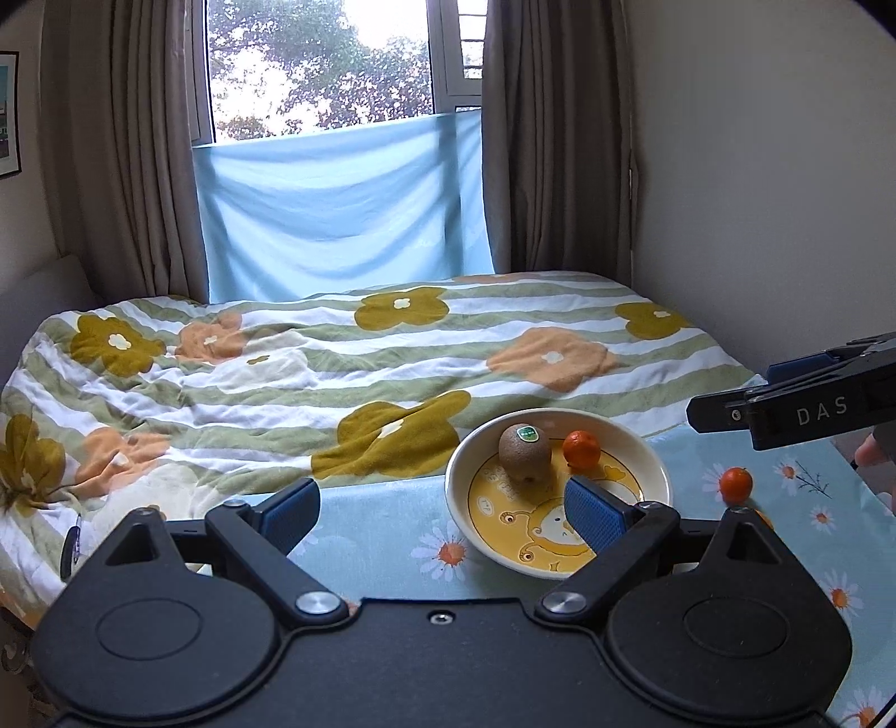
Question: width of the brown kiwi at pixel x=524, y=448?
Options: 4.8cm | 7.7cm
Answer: 4.8cm

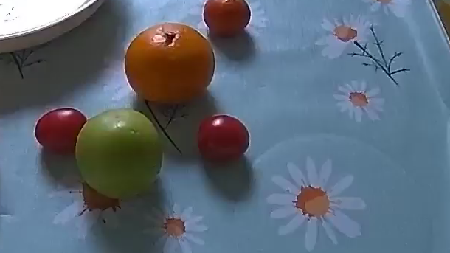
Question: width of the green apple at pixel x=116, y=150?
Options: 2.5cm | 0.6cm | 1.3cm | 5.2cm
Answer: 5.2cm

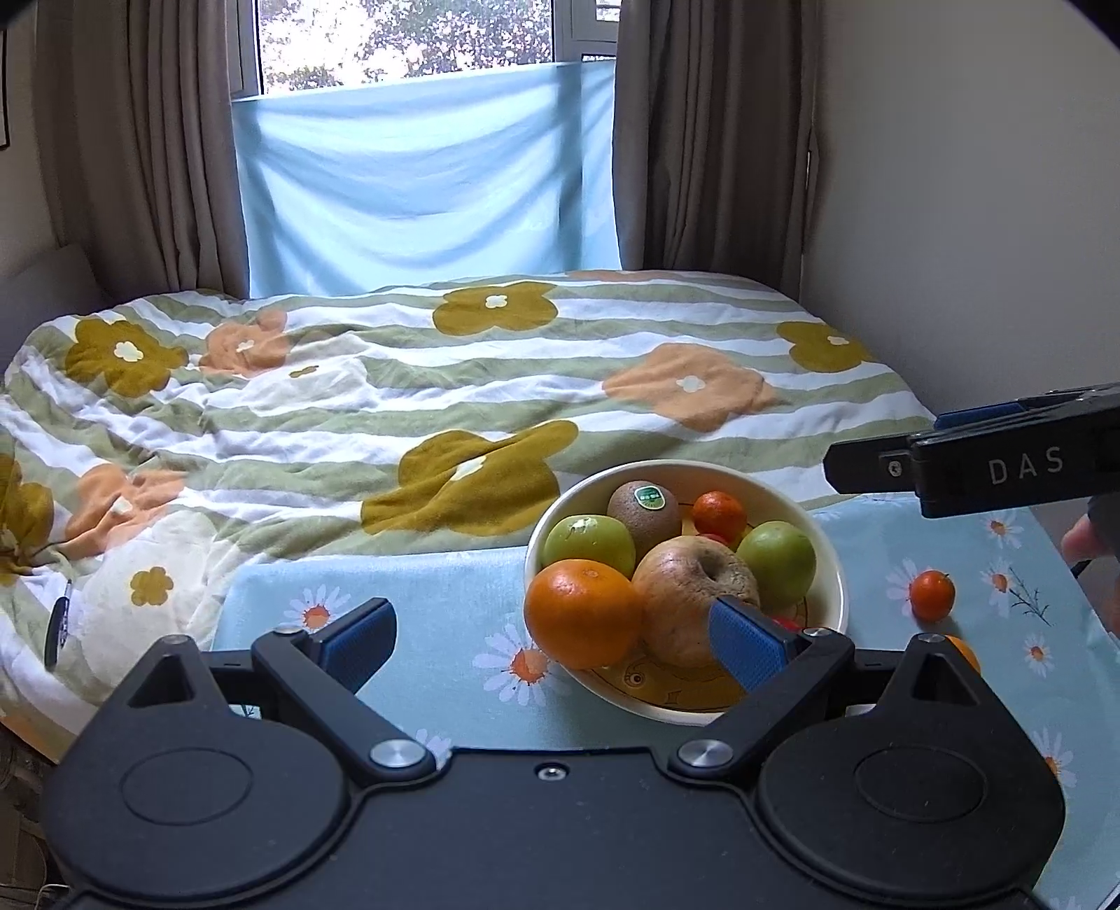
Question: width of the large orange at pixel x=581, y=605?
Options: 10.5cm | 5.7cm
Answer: 5.7cm

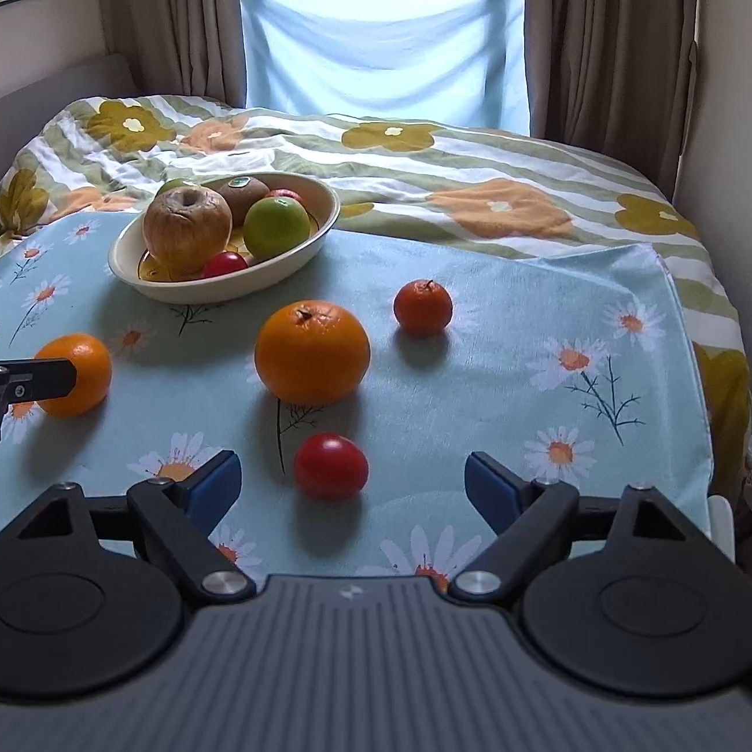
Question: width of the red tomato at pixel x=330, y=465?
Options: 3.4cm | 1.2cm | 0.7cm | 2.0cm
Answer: 3.4cm

